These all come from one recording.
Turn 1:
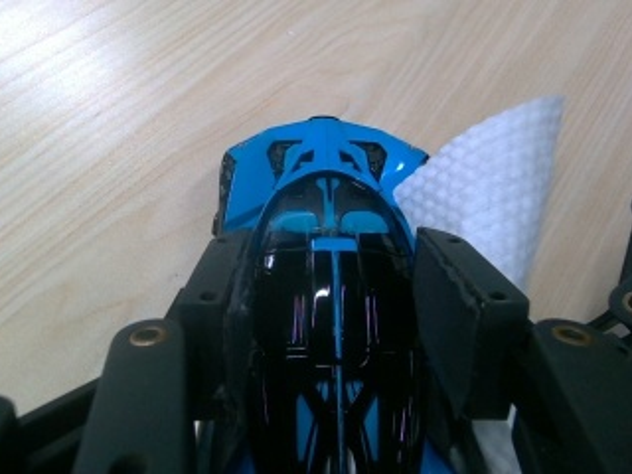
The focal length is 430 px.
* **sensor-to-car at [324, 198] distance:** 112 mm
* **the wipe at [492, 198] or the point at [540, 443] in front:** The point at [540, 443]
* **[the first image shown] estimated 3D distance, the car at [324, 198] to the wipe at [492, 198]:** 40 mm
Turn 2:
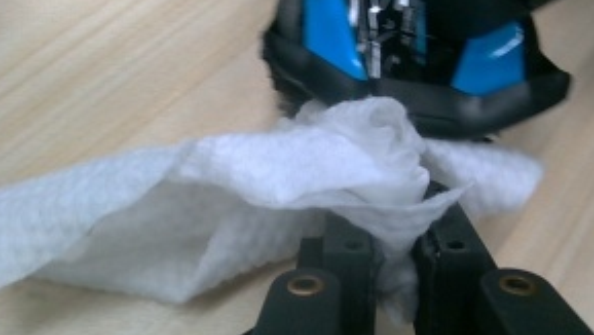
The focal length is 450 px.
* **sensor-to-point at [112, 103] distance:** 125 mm
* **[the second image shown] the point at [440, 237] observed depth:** 72 mm
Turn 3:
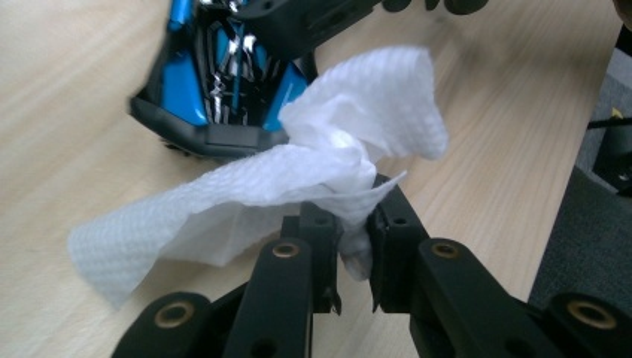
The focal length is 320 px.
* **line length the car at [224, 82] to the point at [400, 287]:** 94 mm
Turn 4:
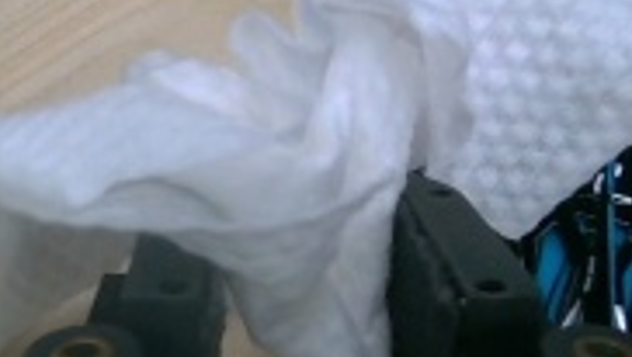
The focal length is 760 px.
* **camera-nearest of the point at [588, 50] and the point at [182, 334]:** The point at [182, 334]
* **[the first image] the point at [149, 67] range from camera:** 186 mm
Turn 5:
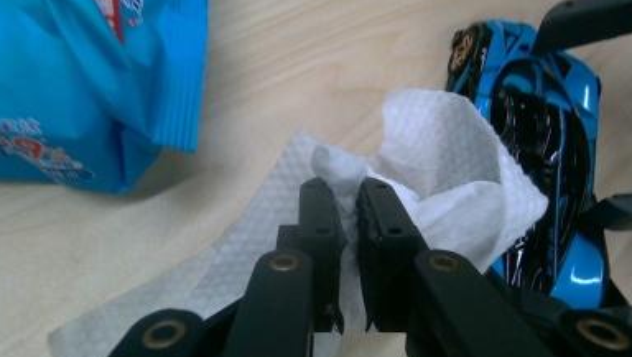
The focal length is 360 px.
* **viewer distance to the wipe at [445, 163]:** 100 mm
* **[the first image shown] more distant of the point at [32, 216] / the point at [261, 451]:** The point at [32, 216]
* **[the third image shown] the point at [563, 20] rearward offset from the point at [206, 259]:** 126 mm
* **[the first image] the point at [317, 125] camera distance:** 142 mm
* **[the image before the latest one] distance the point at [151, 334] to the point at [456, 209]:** 37 mm
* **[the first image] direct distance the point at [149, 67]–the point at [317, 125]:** 94 mm
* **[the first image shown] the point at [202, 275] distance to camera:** 77 mm
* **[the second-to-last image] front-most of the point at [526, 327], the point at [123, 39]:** The point at [526, 327]
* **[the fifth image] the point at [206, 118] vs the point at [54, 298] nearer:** The point at [54, 298]
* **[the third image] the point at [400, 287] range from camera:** 73 mm
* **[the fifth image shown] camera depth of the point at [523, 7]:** 214 mm
